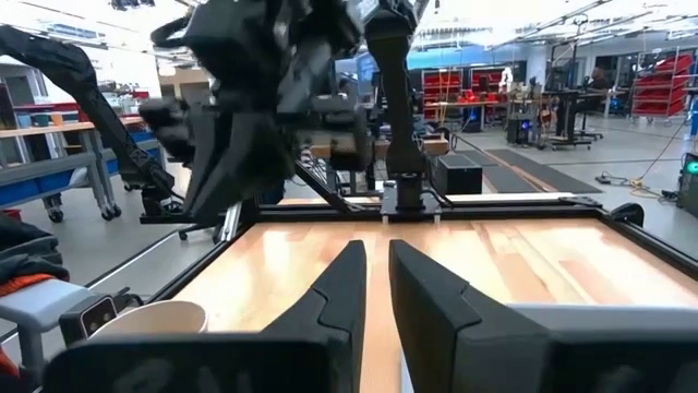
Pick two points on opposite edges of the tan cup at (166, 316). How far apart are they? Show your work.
Real size: about 7.1 cm
Endpoints: (114, 319), (206, 315)
Size in pixels = sqrt((206 - 114)^2 + (319 - 315)^2) = 92 px
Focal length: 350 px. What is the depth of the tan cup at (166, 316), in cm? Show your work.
Distance from the camera = focal length * real size / size in pixels = 350 * 7.1 / 92 = 27.0 cm
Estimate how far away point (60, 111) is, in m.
3.538
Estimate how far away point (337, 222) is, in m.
0.784
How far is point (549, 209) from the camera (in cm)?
72.3
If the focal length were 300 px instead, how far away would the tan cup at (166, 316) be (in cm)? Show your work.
Distance from the camera = focal length * real size / size in pixels = 300 * 7.1 / 92 = 23.2 cm
